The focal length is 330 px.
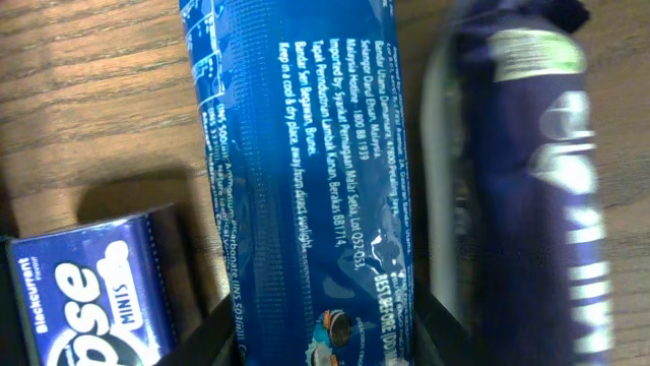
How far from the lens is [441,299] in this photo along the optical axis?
9.4cm

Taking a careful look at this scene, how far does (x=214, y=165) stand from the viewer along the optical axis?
0.066 meters

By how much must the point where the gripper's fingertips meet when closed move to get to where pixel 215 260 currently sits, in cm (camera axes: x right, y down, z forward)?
(-3.3, -1.0, 0.9)

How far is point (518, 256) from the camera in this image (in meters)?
0.075

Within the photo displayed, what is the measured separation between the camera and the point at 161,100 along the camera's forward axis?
10.3cm

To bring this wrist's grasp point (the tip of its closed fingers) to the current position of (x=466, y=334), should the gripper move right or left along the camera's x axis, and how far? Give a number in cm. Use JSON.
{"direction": "right", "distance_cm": 2.8}

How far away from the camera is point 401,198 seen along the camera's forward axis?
6.5 centimetres

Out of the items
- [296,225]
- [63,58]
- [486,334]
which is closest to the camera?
[296,225]

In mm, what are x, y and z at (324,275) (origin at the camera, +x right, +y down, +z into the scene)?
(0, 17, 61)

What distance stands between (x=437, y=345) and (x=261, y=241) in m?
0.038

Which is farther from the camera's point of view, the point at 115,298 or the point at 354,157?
the point at 115,298

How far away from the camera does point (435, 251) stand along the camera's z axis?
0.313 feet

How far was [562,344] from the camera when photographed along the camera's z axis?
72 mm

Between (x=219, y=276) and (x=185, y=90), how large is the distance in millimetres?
59

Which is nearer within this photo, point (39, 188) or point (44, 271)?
point (44, 271)

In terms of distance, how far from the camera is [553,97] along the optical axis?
7.1 centimetres

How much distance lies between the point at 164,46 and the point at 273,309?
0.087 metres

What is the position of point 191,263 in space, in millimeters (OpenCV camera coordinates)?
(-41, 26, 102)

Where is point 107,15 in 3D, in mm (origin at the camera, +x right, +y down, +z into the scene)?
(-68, -52, 103)

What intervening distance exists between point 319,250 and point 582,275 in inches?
2.28

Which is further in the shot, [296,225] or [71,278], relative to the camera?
[71,278]

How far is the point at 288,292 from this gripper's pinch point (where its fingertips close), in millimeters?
37

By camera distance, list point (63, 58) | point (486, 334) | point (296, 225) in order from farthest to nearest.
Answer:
point (63, 58), point (486, 334), point (296, 225)

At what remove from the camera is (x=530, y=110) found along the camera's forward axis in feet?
0.236

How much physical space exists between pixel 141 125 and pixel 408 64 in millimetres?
84

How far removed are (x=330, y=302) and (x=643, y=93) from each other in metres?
0.101
